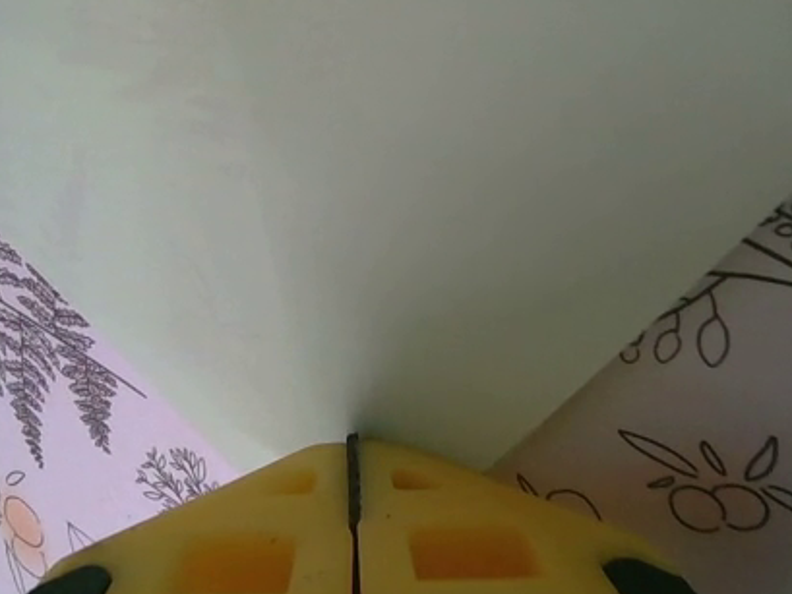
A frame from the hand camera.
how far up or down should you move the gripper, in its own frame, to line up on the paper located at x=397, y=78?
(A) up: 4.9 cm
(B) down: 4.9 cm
A
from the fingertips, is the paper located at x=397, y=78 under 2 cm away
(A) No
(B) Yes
A
